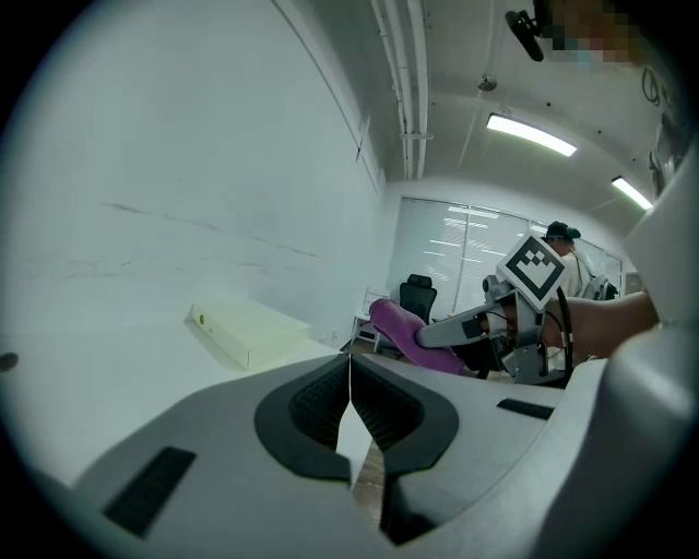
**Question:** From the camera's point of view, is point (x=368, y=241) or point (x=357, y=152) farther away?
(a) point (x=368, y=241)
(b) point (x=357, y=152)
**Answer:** (a) point (x=368, y=241)

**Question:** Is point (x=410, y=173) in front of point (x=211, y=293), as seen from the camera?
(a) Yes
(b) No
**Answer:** (b) No

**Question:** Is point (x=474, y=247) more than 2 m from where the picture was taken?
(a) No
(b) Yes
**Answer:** (b) Yes

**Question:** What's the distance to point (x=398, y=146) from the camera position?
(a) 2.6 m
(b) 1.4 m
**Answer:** (a) 2.6 m

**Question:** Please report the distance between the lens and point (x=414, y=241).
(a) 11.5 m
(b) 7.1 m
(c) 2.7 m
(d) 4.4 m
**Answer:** (c) 2.7 m

